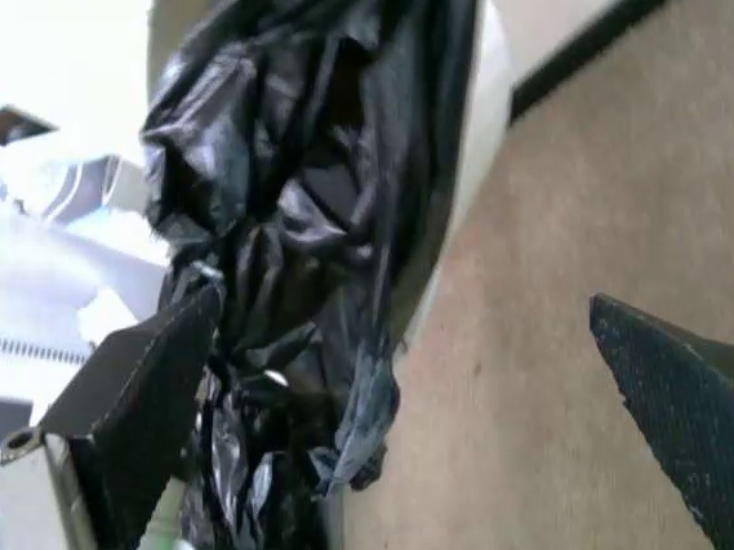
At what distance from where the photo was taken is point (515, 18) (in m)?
0.62

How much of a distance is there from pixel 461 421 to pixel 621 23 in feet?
1.70

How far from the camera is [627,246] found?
580mm

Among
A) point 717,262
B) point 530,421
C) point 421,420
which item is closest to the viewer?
point 717,262

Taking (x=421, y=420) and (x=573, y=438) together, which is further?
(x=421, y=420)

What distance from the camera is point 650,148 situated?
23.01 inches

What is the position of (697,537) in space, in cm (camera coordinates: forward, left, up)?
(45.4, -35.4, -21.2)

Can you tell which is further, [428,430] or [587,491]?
[428,430]

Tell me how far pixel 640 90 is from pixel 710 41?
0.08 m

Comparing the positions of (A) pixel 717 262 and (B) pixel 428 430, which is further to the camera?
(B) pixel 428 430

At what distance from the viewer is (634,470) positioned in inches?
20.18

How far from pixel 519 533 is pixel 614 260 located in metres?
0.32

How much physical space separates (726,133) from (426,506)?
58.4cm

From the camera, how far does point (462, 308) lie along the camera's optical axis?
2.537ft

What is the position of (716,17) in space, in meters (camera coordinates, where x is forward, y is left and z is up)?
(0.557, -0.447, 0.247)

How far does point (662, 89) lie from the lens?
589 millimetres

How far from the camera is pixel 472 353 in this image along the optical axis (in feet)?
2.41

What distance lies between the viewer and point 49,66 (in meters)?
0.62

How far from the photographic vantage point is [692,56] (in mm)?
569

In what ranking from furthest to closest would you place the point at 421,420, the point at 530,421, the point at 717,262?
1. the point at 421,420
2. the point at 530,421
3. the point at 717,262

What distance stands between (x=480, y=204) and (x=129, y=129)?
64.3 cm

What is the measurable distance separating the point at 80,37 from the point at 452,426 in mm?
735

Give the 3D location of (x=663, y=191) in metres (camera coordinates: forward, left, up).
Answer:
(0.560, -0.386, 0.082)
